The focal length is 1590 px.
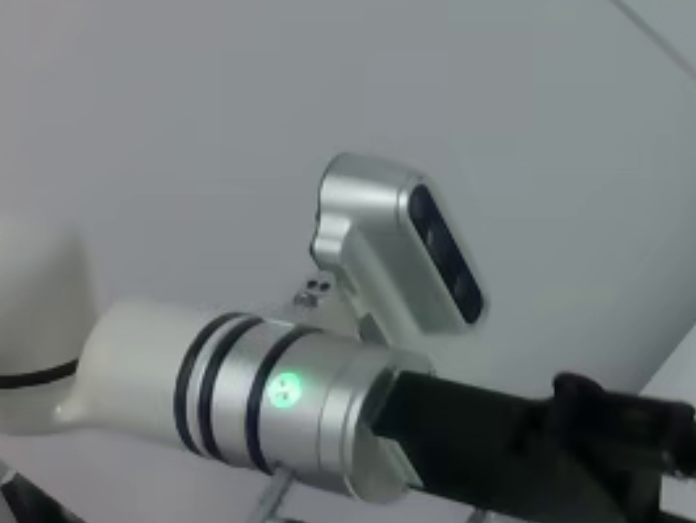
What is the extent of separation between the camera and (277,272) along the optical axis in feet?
2.96

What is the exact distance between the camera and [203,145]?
2.905 feet

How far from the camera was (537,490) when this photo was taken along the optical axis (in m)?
0.56

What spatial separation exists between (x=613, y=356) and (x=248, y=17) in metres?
0.29

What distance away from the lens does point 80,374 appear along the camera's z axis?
675mm

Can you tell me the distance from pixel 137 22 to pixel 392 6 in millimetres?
137

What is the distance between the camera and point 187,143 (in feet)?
2.90

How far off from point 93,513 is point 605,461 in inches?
16.39

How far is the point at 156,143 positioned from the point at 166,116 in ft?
0.05

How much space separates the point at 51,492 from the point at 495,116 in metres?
0.32

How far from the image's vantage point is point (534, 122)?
900 mm

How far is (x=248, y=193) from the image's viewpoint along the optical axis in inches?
35.17

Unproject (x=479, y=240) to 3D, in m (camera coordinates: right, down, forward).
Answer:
(0.074, -0.012, 0.908)

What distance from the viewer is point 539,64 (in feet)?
2.93

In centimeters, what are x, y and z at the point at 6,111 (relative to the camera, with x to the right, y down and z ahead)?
(-17.8, -8.0, 87.1)

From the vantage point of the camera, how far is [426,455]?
58.0 cm

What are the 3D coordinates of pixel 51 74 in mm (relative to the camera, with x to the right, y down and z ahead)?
(-156, -100, 870)

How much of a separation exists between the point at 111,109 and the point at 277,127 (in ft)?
0.29
